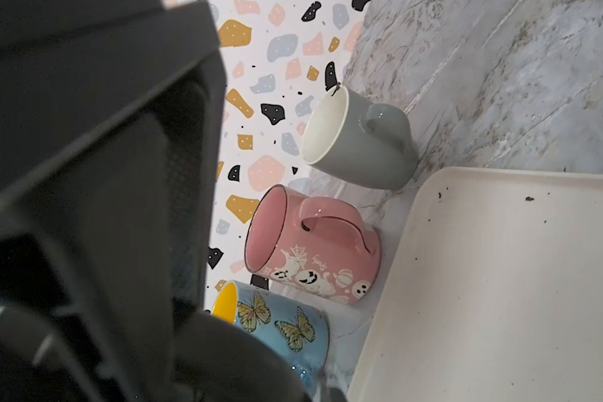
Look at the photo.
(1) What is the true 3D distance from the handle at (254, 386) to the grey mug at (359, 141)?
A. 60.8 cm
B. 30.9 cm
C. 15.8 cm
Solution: B.
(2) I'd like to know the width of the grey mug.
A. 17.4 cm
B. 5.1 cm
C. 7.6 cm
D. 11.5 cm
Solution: D.
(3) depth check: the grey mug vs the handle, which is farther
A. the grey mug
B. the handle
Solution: A.
